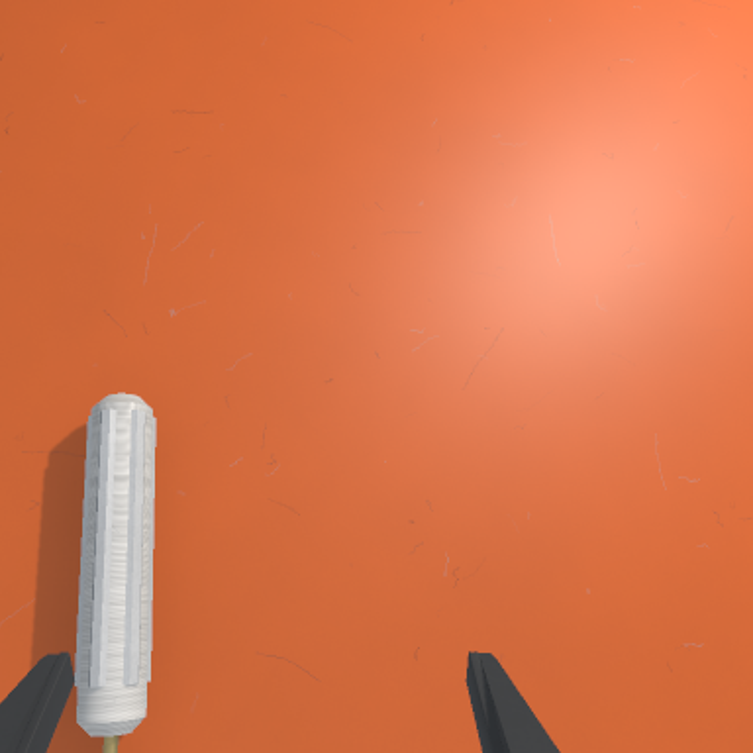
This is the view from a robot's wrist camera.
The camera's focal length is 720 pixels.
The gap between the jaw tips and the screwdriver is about 2.2 in.
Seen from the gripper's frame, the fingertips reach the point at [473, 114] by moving 2.3 in right, 2.9 in up and 6.5 in forward.
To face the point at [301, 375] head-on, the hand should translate 0.1 in right and 0.4 in up.
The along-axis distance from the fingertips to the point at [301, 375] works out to 3.7 in.
